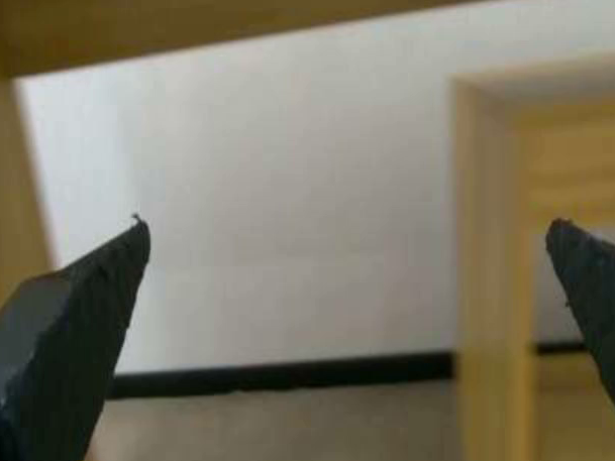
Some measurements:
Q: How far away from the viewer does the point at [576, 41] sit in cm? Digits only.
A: 85.0
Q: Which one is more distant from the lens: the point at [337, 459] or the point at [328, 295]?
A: point at [328, 295]
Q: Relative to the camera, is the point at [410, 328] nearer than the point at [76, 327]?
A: no
